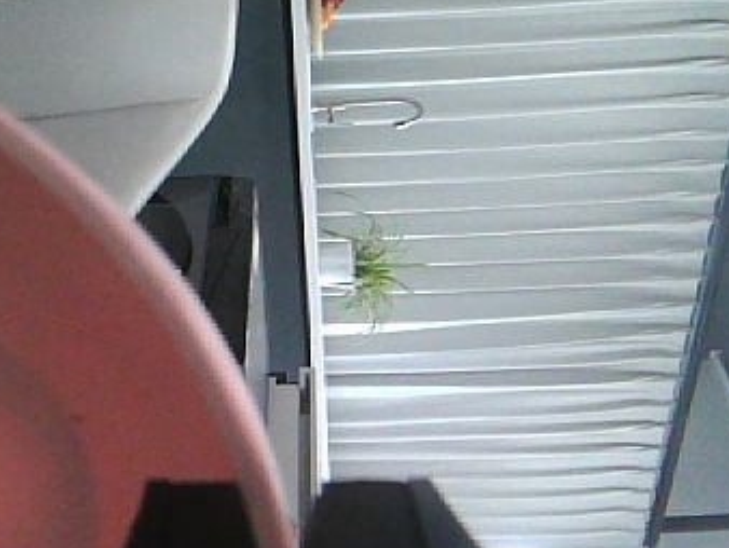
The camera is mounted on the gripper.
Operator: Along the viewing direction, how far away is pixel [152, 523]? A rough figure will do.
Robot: roughly 10 cm
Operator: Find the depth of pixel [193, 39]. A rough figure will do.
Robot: roughly 107 cm
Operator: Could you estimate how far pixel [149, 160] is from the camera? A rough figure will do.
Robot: roughly 105 cm
